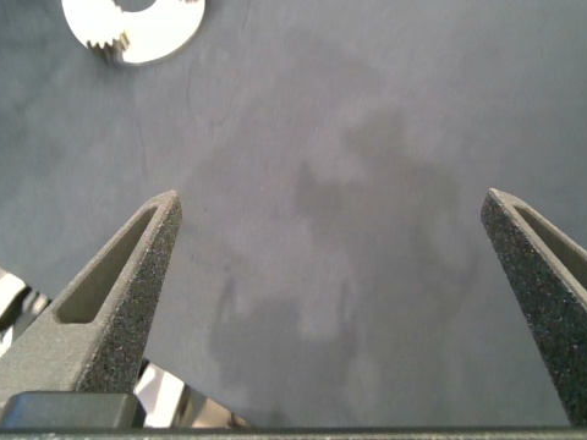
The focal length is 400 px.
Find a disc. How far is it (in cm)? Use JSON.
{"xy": [163, 29], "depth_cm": 38.7}
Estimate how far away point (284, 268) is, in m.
0.37
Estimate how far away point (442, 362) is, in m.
0.36
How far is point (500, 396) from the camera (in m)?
0.36
